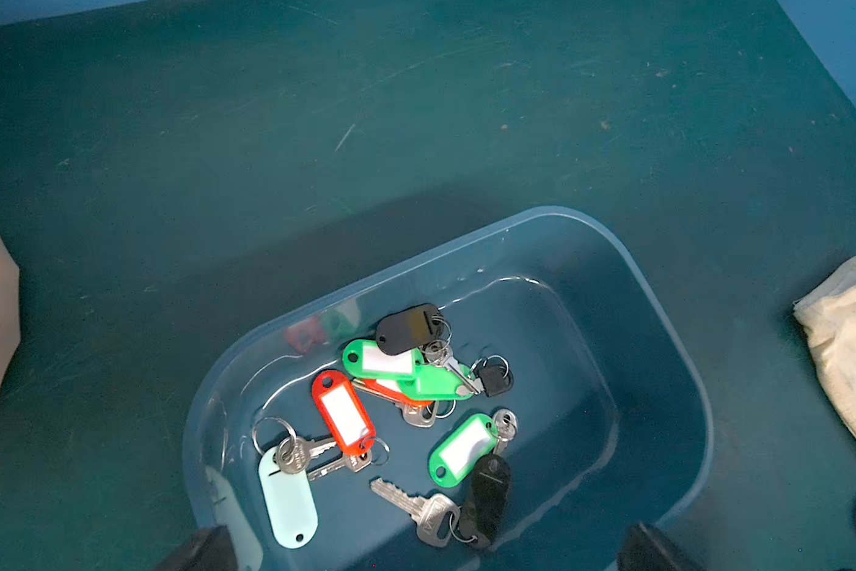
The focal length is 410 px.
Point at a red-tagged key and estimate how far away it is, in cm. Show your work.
Location: (346, 418)
Edge pixels: (322, 373), (365, 452)
Size in the image = sqrt((365 - 322)**2 + (452 - 373)**2) = 90 px
Real size ~ 4.8 cm
Depth = focal length * real size / size in the image = 410 * 4.8 / 90 = 21.9 cm
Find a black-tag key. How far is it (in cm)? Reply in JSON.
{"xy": [481, 515], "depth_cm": 22.7}
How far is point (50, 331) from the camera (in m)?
0.211
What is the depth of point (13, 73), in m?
0.242
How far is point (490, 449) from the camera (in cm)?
24.3
